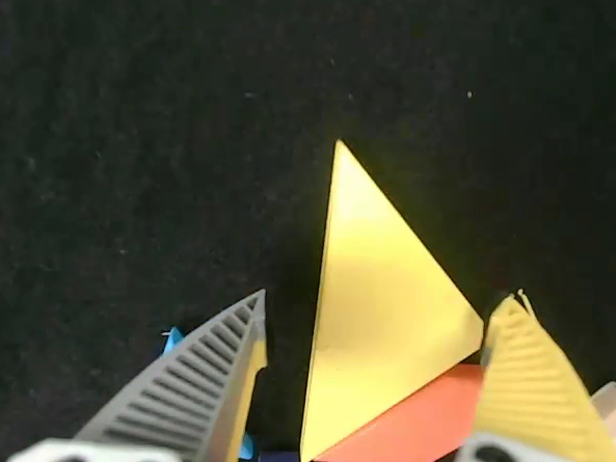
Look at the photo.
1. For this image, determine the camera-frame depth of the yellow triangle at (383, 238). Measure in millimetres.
110 millimetres.
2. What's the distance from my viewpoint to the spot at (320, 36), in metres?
0.099 metres.
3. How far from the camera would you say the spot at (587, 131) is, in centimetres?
11.0 centimetres.
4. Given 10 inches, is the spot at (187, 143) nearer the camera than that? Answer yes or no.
Yes.
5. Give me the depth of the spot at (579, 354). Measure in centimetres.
13.4 centimetres.
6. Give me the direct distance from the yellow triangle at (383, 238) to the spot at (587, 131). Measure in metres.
0.052 metres.
